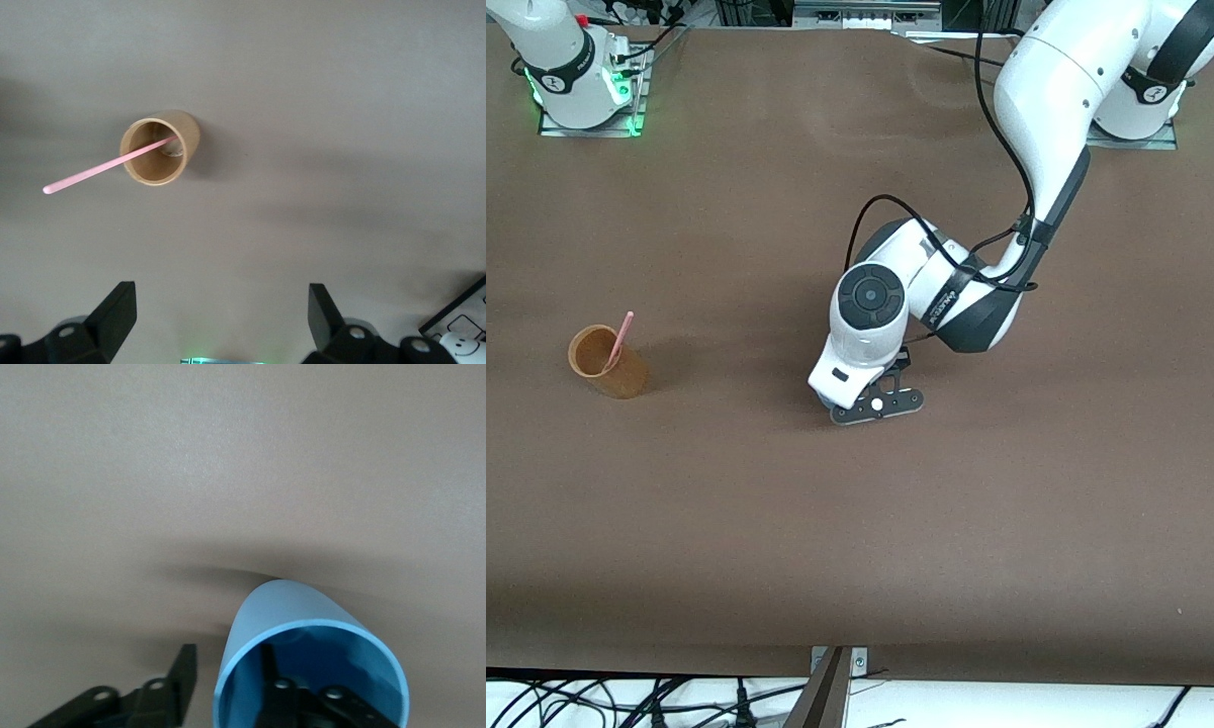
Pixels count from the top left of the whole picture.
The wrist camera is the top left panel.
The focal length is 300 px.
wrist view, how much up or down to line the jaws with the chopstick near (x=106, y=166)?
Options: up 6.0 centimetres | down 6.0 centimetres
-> up 6.0 centimetres
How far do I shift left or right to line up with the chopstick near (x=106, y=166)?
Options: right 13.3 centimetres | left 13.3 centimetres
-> left 13.3 centimetres
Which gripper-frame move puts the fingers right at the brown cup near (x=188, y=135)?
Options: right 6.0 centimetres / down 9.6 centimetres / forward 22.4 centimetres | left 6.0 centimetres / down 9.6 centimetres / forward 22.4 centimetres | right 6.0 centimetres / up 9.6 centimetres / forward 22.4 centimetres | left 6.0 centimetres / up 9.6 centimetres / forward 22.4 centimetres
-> left 6.0 centimetres / up 9.6 centimetres / forward 22.4 centimetres
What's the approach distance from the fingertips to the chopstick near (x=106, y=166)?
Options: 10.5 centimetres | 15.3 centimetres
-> 15.3 centimetres
